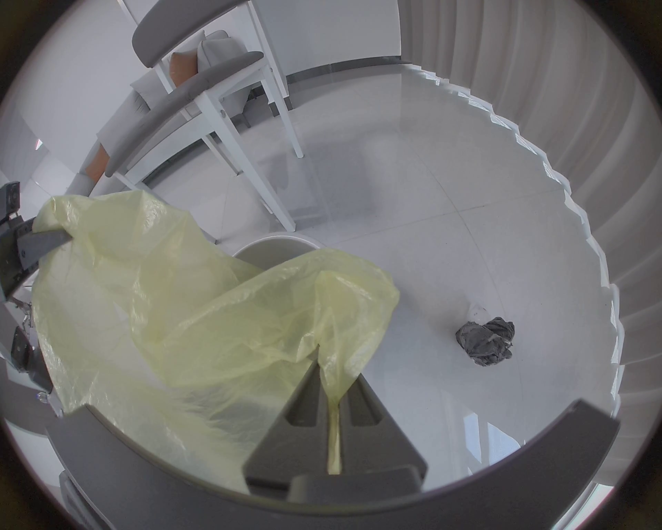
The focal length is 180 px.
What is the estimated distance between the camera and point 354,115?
2.457 ft

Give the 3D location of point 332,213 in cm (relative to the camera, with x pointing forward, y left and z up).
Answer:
(55.8, -0.5, 16.6)

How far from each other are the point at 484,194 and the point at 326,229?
56.3cm

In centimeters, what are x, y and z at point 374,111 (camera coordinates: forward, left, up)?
(73.4, -22.7, 79.4)

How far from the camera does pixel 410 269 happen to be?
1.473ft

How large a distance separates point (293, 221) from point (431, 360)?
1.850 feet

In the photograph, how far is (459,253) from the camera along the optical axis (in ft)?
1.417

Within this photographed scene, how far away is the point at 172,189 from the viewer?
0.928 m

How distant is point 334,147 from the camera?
67.5 centimetres

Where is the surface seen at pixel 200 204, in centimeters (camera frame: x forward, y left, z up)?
(75.9, 66.3, 30.9)

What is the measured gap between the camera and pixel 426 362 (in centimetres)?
36.3

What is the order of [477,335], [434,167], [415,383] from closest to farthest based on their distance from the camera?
[477,335] → [415,383] → [434,167]

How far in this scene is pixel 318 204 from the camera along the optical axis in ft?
1.914

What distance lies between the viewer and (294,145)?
649mm

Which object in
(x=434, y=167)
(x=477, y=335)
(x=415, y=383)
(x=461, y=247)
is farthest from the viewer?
(x=434, y=167)

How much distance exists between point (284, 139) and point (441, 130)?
29.83 inches

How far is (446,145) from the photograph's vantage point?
57.3 centimetres

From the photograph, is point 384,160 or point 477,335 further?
point 384,160

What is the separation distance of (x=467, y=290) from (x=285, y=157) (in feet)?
2.771

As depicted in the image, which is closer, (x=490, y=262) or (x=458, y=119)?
(x=490, y=262)

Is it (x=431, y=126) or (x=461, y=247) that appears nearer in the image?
(x=461, y=247)

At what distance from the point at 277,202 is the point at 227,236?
33.0cm

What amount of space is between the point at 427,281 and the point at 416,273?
3.6cm
